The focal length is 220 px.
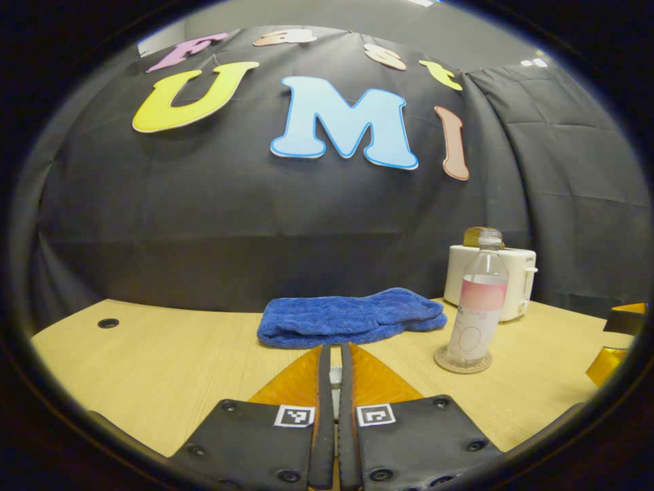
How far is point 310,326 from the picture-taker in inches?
13.10

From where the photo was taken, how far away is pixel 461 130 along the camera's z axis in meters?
0.579

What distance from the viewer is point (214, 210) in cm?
42.0

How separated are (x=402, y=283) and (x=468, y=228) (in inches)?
12.54

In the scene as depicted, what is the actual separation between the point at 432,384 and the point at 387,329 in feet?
0.544

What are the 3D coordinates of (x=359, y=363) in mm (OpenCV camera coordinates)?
(18, 75, 104)

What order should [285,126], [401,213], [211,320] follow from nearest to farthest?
1. [211,320]
2. [285,126]
3. [401,213]

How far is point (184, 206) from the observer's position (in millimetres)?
400

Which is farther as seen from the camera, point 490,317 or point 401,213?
point 401,213

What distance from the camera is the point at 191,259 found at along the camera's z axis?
41.6 centimetres

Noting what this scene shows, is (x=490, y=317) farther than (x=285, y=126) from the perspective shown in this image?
No

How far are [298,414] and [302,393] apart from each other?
2.0 centimetres

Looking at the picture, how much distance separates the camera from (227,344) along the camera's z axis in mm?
299

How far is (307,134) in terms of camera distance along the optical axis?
0.458 m

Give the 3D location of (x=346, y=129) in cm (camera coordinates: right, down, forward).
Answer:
(4.7, -33.5, 47.9)

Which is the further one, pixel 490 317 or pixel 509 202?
pixel 509 202

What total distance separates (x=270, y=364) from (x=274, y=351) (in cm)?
4.1

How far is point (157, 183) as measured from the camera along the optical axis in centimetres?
37.2

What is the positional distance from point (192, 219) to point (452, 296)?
2.213 ft

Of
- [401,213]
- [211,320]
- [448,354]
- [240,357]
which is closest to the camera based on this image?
[448,354]

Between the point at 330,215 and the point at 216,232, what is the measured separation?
25.6cm

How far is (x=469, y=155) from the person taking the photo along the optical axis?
59.0 cm

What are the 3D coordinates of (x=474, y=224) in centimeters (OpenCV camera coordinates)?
(49.3, -8.3, 60.7)
